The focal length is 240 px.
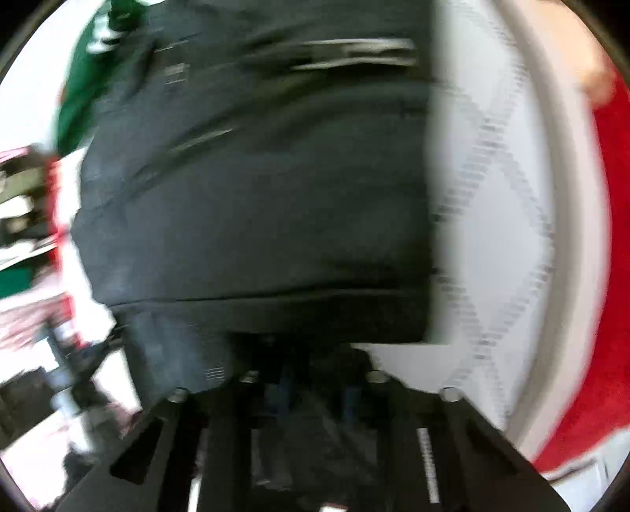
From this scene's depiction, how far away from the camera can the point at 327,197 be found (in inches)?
4.64

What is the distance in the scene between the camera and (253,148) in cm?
12.5

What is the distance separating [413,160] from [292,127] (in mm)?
66

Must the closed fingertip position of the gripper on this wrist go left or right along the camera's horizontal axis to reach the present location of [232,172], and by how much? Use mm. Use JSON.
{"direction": "left", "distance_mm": 47}

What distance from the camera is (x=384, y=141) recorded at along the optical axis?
4.20 inches

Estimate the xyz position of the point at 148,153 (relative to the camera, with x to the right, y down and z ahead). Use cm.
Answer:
(-13.4, -9.2, 15.3)

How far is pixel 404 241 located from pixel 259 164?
0.286 ft

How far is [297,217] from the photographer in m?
0.124

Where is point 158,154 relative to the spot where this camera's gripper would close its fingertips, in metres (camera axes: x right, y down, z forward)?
(-0.120, -0.122, 0.020)

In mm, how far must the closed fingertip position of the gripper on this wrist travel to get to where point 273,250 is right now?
49

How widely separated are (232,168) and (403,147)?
96mm

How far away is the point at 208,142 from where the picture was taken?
13.4 cm

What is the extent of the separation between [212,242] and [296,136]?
0.081 m

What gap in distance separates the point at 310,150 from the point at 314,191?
0.022 meters

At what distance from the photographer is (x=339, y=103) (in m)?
0.108

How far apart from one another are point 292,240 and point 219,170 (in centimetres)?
6.5

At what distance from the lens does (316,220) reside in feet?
0.399

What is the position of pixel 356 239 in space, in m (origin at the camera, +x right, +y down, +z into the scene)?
(0.022, -0.012, 0.117)

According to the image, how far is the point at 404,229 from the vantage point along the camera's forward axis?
4.36 inches

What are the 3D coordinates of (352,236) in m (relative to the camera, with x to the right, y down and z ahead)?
(0.020, -0.014, 0.118)

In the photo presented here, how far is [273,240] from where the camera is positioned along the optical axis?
0.129m
